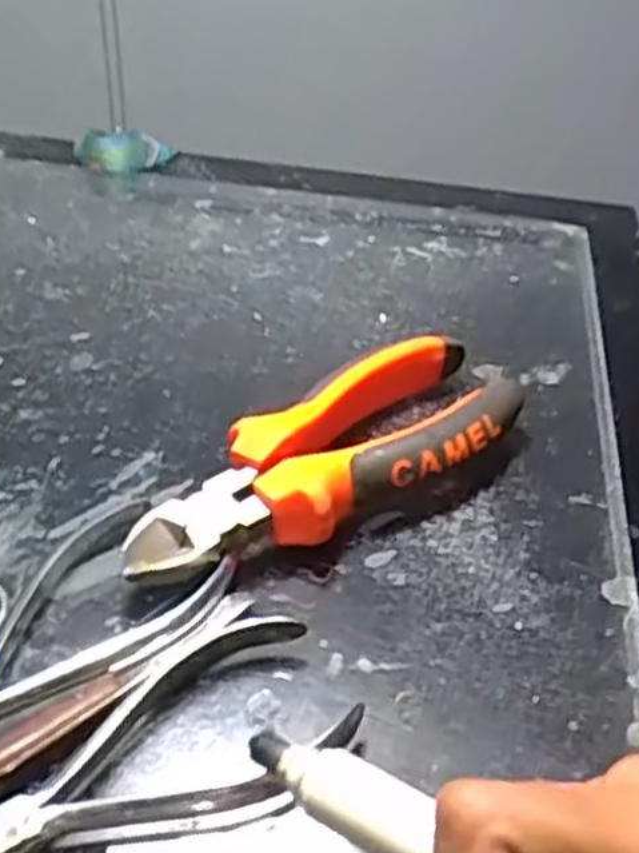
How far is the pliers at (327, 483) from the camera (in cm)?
32.7
